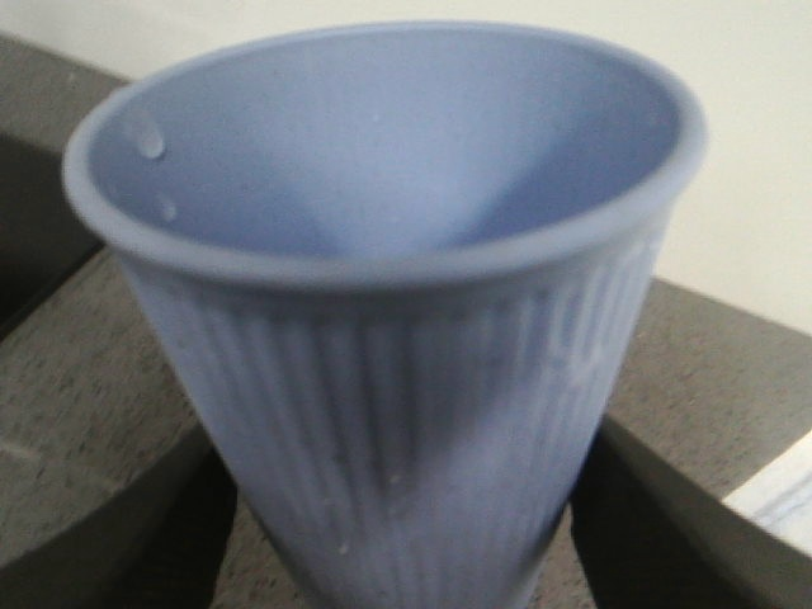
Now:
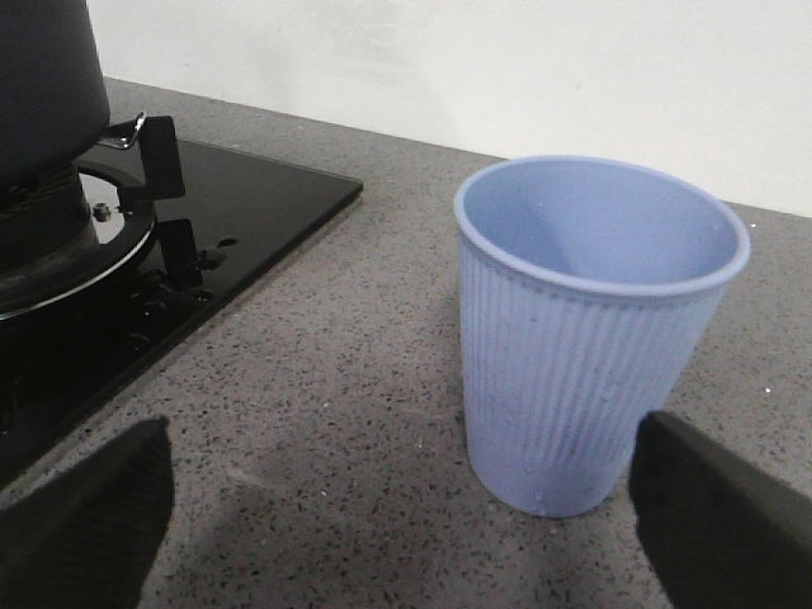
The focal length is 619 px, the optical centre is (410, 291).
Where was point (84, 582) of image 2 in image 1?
on the gripper
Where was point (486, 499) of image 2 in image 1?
out of view
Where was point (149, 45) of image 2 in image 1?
out of view
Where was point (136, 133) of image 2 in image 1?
out of view
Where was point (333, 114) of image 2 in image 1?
[128, 70]
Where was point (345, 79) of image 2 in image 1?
[146, 31]
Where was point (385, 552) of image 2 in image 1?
out of view
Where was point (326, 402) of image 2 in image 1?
hidden
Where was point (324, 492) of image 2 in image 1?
out of view
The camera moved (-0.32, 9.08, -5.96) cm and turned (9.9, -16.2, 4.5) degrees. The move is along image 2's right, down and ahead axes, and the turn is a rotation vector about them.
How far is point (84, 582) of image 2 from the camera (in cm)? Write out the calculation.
Match in image 1: it moves with the camera, so can't triangulate
Estimated depth: about 8.4 cm
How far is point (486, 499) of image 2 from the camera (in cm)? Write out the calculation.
Match in image 1: out of view, so can't triangulate
Estimated depth: about 22.5 cm
